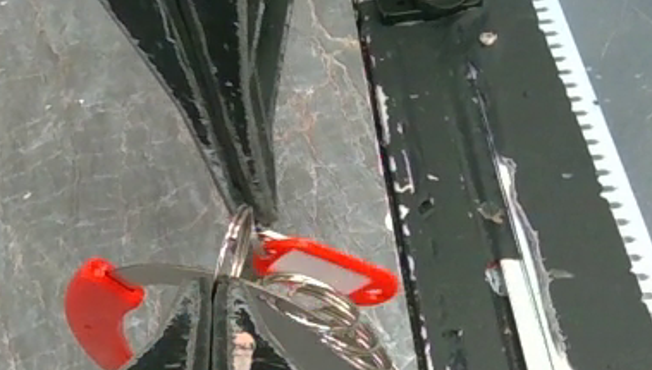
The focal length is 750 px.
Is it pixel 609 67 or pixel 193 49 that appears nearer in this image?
pixel 193 49

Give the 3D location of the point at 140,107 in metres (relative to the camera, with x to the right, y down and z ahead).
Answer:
(-0.126, -0.052, 0.492)

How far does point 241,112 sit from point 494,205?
0.904 ft

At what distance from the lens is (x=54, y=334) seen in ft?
1.324

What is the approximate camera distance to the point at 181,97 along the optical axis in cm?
18.4

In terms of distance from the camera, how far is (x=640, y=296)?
0.402 m

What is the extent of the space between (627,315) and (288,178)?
0.196 m

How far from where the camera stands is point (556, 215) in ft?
1.407

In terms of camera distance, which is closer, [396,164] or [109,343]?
[109,343]

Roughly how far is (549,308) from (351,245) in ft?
0.353

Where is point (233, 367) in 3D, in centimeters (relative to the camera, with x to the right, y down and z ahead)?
(-1.3, 2.4, 9.8)

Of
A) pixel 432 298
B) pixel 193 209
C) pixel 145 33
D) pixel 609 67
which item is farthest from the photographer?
pixel 609 67

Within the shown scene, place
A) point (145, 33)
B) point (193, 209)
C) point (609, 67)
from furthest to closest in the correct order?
point (609, 67), point (193, 209), point (145, 33)

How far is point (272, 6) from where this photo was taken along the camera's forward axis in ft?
0.728

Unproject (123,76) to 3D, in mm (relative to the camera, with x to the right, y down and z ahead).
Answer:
(-142, -76, 507)

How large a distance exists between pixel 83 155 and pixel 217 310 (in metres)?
0.376

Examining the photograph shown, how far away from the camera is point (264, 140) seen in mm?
204

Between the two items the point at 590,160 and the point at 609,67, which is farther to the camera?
the point at 609,67

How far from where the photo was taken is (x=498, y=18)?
1.678 ft

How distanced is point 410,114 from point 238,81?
30.0cm

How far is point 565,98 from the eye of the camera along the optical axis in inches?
18.59

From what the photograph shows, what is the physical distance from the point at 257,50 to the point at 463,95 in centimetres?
28.4

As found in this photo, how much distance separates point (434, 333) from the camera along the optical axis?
39.7 cm
